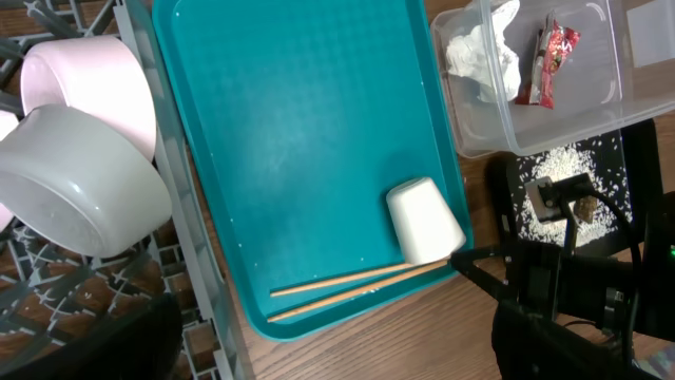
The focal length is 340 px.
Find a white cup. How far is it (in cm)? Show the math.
Location: (429, 232)
Edge pixels: (403, 183), (441, 259)
Size in the image = √((441 - 403)² + (259 - 183)²) = 85 px
True size ≈ 9.5 cm
Depth = focal length · true size / size in the image = 340 · 9.5 / 85 = 38.0 cm
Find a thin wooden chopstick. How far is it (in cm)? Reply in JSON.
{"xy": [345, 295], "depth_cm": 42.2}
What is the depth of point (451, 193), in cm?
45.2
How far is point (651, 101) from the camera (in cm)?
46.5
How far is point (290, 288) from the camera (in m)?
0.40
